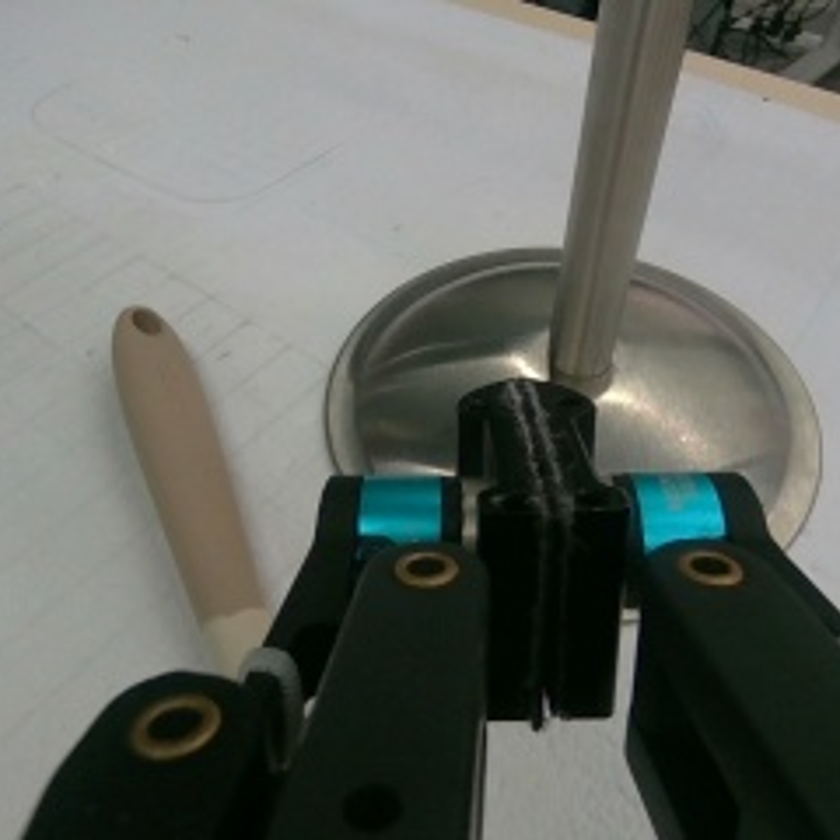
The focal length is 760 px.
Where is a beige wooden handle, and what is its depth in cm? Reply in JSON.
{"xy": [166, 407], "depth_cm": 21.4}
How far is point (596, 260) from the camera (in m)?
0.19
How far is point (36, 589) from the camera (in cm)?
19.2
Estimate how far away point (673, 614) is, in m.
0.06
